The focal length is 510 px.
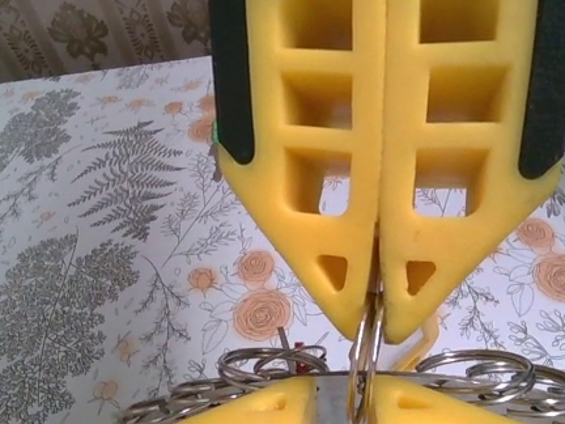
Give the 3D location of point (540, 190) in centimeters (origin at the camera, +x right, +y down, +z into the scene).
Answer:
(3.7, -0.3, 6.9)

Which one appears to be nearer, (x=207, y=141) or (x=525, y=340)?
(x=525, y=340)

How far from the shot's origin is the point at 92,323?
1.183 feet

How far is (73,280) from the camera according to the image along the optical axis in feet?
1.28

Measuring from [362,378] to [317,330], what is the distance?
24.4cm

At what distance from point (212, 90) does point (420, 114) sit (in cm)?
48.7

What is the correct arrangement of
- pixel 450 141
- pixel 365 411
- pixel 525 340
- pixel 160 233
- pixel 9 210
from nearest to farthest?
pixel 450 141, pixel 365 411, pixel 525 340, pixel 160 233, pixel 9 210

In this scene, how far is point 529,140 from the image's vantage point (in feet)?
0.22

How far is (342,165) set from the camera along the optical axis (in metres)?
0.09

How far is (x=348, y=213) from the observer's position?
0.08m

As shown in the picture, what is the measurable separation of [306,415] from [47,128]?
1.725ft

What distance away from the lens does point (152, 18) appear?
61.2 centimetres

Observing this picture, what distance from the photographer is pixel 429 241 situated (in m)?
0.08

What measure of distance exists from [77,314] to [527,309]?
30.4 centimetres

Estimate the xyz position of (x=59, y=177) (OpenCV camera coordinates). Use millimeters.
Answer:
(-199, -31, 476)

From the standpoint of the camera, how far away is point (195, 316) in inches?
13.84

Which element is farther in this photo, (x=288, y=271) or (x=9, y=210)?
(x=9, y=210)

